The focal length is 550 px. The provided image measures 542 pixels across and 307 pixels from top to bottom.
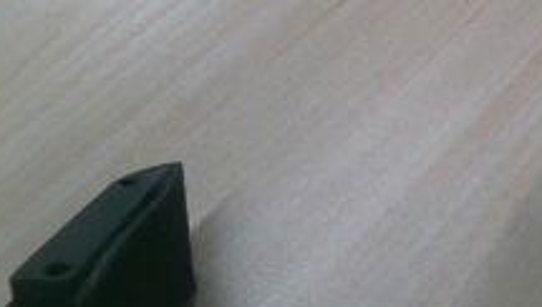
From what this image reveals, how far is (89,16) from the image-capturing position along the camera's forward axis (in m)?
0.14

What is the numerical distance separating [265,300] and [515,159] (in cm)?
5.9

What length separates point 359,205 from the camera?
110mm

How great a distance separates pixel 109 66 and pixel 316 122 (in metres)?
0.05

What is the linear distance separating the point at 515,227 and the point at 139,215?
2.82 inches

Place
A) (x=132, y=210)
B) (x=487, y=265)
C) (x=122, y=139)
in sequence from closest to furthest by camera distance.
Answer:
(x=132, y=210) → (x=487, y=265) → (x=122, y=139)

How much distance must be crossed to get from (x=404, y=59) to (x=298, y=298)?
0.06m

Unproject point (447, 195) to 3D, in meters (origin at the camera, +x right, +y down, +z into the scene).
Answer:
(0.036, 0.009, 0.109)

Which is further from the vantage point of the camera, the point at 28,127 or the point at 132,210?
the point at 28,127

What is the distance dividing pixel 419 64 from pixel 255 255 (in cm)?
5.8

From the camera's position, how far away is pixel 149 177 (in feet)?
0.28

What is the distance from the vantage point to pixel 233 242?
0.11 m

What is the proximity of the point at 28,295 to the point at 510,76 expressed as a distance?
0.346 feet

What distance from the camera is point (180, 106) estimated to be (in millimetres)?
126

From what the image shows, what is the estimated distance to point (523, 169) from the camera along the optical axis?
109mm

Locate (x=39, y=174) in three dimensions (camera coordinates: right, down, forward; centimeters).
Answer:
(-4.8, 0.5, 12.1)

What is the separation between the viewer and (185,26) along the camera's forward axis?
5.42 inches

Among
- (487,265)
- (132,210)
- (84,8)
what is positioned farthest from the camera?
(84,8)

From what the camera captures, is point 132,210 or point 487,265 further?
point 487,265

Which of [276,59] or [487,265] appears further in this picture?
[276,59]

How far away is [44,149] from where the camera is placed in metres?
0.12

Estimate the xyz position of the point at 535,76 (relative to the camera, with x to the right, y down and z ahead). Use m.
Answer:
(0.061, -0.018, 0.120)

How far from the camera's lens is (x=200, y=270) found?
0.352 ft
